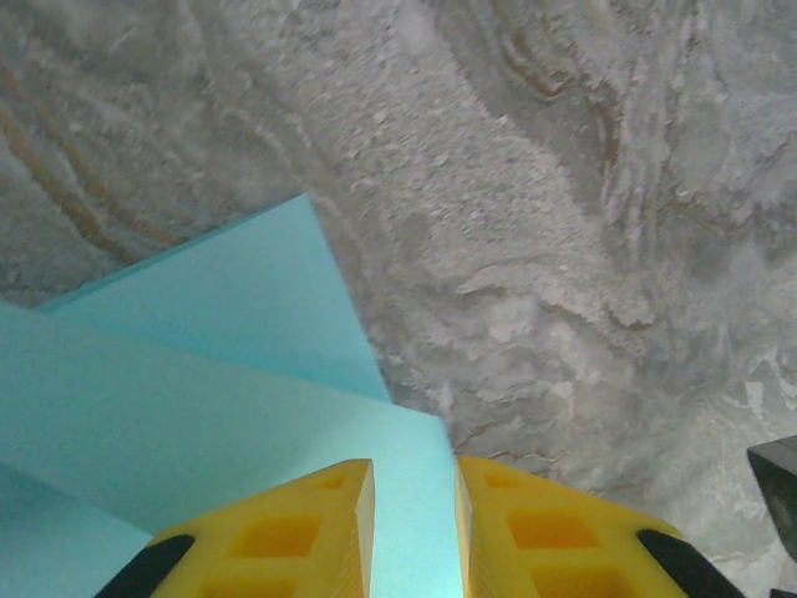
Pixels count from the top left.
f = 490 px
1. How far am I from the paper plane at (212, 388), measured at the fingertips? Reply in plain English.
Straight-line range from the fingertips to the paper plane at (212, 388): 4.7cm.
